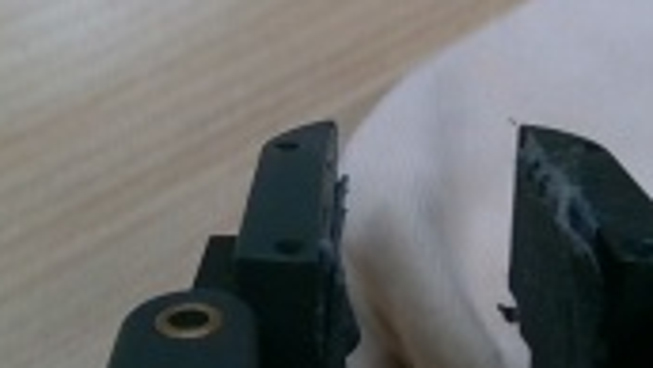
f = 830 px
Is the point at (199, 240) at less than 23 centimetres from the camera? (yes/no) Yes.
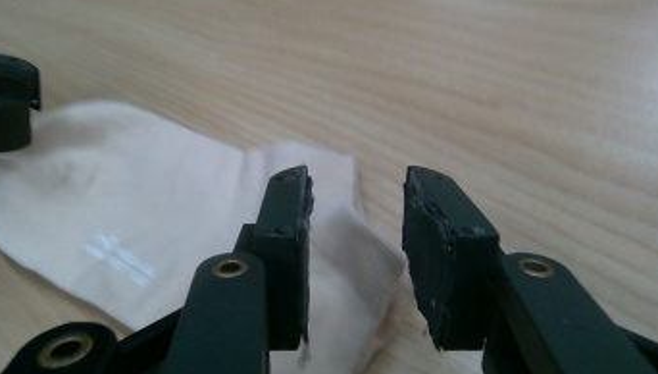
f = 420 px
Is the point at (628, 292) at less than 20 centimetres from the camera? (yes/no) Yes.
